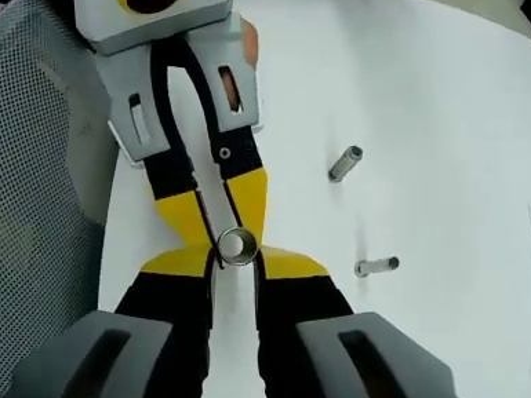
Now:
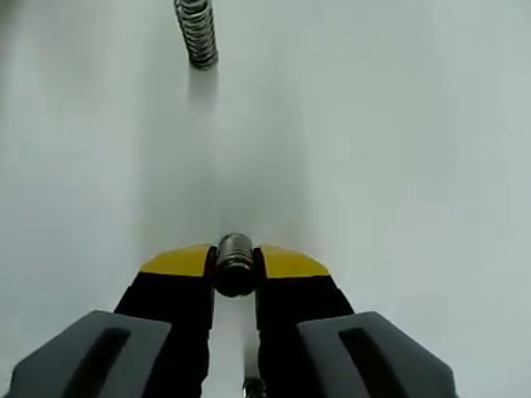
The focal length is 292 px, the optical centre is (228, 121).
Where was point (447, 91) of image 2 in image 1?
[454, 191]
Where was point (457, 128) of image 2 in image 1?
[459, 212]
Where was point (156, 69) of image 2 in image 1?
[309, 181]
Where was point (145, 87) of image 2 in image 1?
[304, 191]
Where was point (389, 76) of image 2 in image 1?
[424, 186]
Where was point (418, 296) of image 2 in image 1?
[441, 305]
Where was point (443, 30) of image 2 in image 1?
[454, 154]
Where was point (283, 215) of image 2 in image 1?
[375, 260]
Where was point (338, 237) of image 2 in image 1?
[400, 271]
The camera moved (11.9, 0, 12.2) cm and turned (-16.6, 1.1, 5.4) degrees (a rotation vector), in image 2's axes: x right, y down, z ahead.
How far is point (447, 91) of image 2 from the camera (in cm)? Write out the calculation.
Match in image 1: (454, 191)
Lens distortion: too large to triangulate
Depth ≈ 16.2 cm
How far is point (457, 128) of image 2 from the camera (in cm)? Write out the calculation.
Match in image 1: (459, 212)
Lens distortion: too large to triangulate
Depth ≈ 15.5 cm
